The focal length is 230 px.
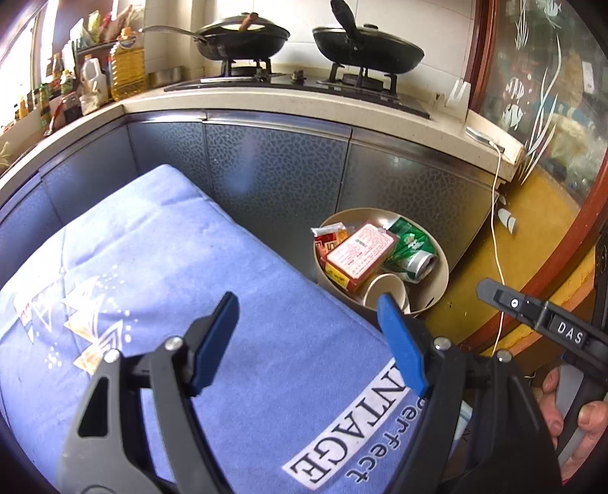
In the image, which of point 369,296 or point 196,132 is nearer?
point 369,296

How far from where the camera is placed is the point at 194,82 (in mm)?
580

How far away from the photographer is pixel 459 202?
448 mm

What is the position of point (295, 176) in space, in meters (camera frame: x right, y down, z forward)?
(-0.030, -0.154, 0.545)

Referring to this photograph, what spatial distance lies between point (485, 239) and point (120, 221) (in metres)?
0.765

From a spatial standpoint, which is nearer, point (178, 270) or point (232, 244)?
point (178, 270)

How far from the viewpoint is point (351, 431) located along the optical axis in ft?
0.474

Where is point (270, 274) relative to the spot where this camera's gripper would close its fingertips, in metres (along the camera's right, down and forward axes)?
(-0.037, -0.002, 0.098)

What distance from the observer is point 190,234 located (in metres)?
0.253

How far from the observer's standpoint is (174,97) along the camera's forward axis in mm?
459

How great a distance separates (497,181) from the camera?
38.6 cm

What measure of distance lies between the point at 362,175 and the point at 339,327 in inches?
14.86

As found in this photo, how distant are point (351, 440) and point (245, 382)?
0.103 meters

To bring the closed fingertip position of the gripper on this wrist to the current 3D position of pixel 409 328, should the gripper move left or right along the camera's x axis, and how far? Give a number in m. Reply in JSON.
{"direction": "right", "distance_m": 0.043}

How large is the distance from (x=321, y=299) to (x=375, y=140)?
359 millimetres

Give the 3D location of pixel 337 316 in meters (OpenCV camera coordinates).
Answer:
(0.027, 0.069, 0.207)

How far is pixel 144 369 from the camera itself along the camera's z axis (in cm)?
6.0

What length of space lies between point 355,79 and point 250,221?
516mm

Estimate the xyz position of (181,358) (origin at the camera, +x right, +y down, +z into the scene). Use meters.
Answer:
(-0.045, 0.042, 0.067)

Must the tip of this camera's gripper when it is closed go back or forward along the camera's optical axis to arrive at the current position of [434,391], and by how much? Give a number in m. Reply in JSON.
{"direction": "back", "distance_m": 0.079}

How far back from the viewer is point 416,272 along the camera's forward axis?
0.326 m

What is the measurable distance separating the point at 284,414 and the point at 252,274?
13.5cm

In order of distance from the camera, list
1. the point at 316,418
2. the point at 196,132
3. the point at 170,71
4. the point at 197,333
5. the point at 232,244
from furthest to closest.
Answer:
1. the point at 170,71
2. the point at 196,132
3. the point at 232,244
4. the point at 316,418
5. the point at 197,333

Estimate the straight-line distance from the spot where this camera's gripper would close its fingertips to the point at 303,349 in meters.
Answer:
0.080

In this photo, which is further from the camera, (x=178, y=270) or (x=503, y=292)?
(x=178, y=270)

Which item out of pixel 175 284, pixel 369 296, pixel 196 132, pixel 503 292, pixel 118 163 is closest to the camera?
pixel 503 292

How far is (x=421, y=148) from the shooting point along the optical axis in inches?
15.93
